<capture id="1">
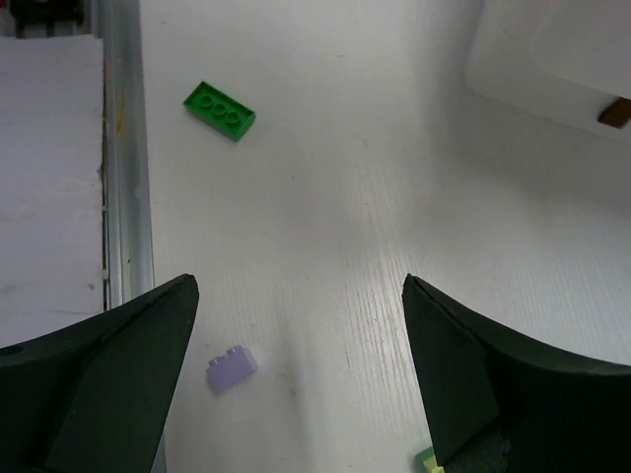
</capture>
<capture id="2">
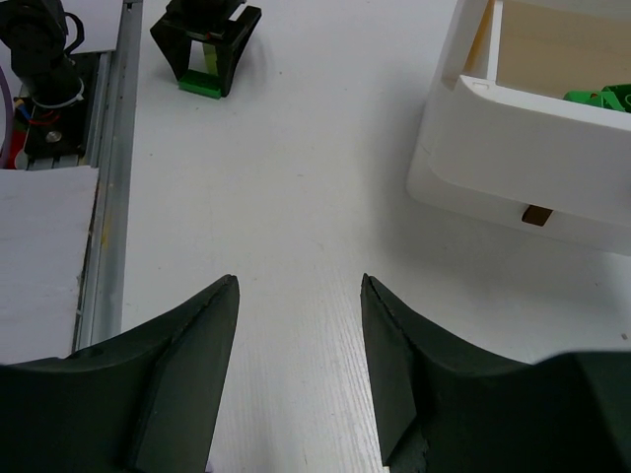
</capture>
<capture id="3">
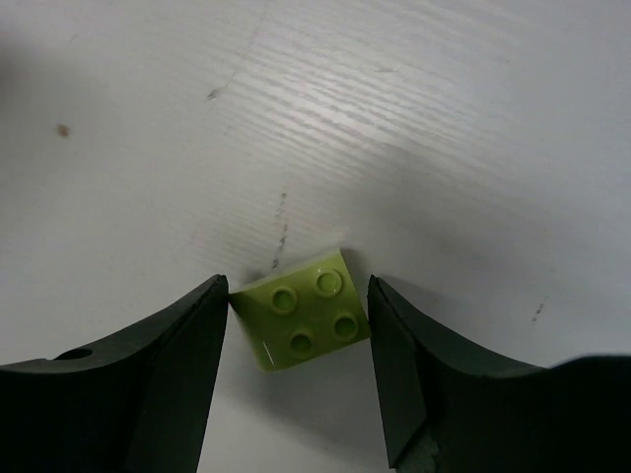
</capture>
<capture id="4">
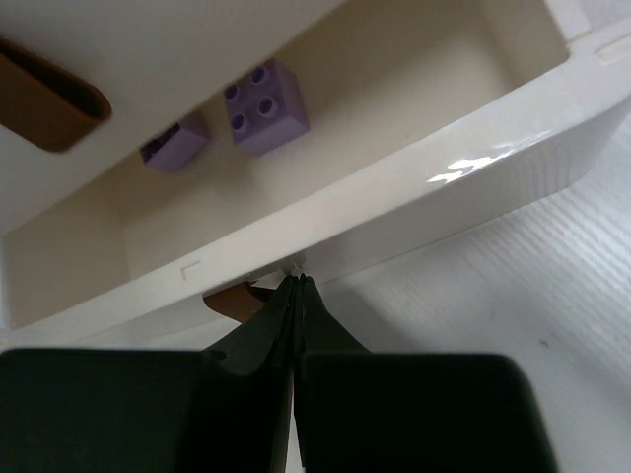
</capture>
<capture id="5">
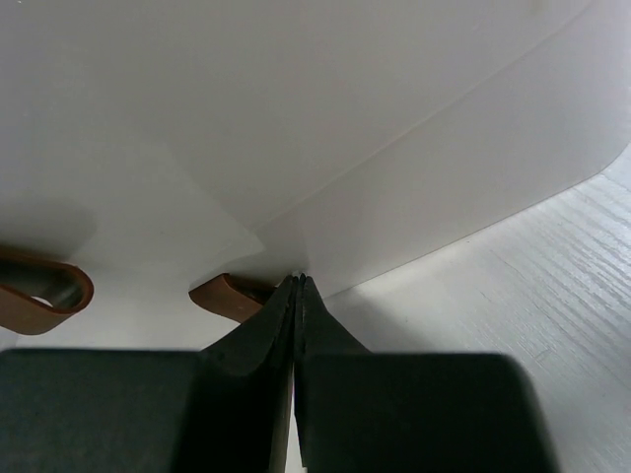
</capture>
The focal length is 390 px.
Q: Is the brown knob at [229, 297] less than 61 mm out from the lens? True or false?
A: False.
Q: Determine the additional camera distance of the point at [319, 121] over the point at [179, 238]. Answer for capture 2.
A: ~96 mm.
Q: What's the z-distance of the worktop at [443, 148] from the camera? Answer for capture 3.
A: ~145 mm.
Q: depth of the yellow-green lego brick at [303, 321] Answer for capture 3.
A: ~132 mm.
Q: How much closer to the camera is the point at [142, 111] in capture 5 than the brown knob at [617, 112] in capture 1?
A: 277 mm.
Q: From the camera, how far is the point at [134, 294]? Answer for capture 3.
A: ~181 mm.
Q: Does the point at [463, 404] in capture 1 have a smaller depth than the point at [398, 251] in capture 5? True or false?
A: True.
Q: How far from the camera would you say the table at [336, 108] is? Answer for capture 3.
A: ~149 mm.
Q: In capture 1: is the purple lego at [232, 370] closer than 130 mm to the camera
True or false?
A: False.
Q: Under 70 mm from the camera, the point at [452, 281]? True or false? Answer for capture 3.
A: False.
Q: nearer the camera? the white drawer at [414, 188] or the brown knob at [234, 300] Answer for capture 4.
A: The white drawer.
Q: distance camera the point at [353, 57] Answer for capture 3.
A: ~145 mm.
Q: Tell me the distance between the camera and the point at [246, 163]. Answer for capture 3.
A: ~160 mm.
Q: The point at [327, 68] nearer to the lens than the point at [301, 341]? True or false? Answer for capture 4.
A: False.
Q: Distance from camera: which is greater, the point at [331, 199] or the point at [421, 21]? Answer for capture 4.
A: The point at [421, 21].
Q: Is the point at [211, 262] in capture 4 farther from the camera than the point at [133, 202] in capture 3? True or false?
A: False.
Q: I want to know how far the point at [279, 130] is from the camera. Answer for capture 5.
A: ~78 mm.
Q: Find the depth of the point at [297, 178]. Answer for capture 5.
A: ~92 mm.
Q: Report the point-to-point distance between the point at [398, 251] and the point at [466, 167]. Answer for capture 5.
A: ~45 mm.
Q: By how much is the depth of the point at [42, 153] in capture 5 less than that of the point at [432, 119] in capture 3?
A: 75 mm.
